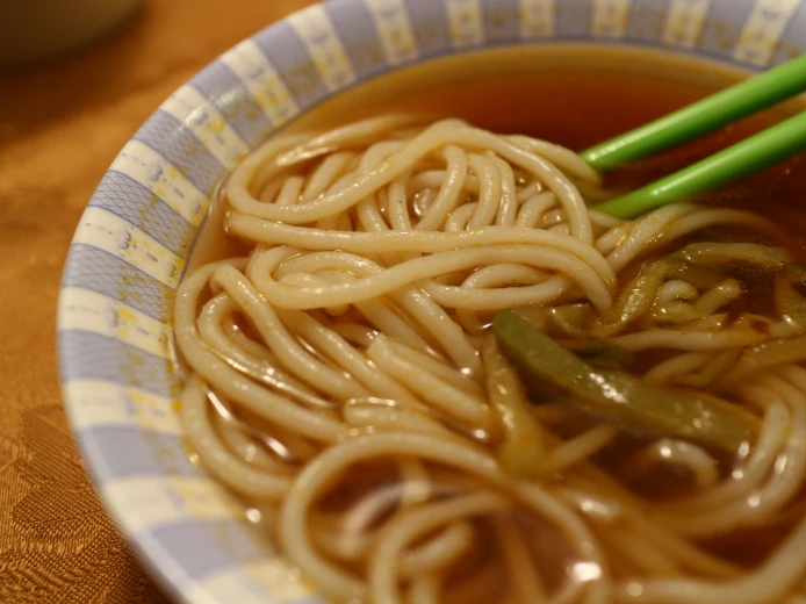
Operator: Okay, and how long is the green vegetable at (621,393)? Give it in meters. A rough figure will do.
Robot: Roughly 0.05 meters.
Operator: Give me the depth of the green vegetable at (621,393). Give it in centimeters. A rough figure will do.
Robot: Depth: 17 centimeters.
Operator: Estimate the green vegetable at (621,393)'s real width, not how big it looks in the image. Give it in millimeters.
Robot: Close to 8 millimeters.
